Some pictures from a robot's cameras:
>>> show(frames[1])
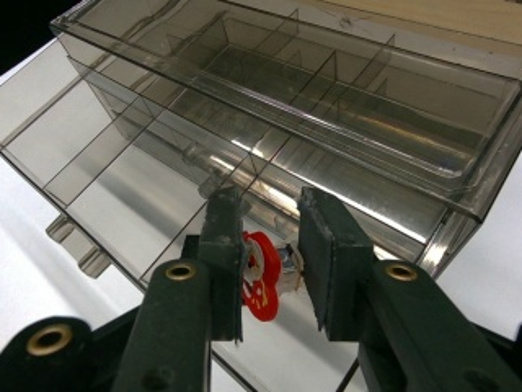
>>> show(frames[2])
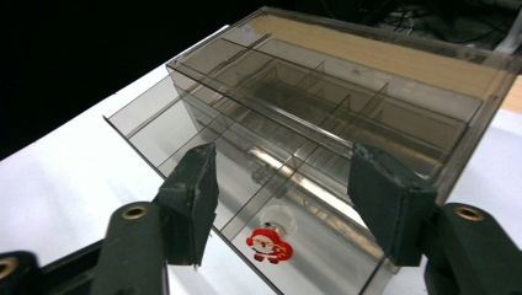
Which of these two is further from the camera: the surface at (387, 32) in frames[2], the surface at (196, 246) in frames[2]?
surface at (387, 32) in frames[2]
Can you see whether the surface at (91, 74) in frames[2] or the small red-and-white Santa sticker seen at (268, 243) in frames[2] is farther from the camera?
surface at (91, 74) in frames[2]
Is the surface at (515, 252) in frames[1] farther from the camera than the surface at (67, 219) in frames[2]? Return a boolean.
false
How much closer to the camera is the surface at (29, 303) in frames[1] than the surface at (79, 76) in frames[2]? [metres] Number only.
0.580
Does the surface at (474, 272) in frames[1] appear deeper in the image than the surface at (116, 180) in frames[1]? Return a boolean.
false
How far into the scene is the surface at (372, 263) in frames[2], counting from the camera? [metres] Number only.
0.199
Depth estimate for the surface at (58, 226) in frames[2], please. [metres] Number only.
0.277
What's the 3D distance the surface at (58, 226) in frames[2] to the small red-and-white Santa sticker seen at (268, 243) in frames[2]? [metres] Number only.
0.259
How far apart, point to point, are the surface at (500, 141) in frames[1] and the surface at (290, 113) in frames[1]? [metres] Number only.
0.066
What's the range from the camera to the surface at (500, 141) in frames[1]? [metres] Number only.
0.111
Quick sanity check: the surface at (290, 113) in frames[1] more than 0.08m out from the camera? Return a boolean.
true
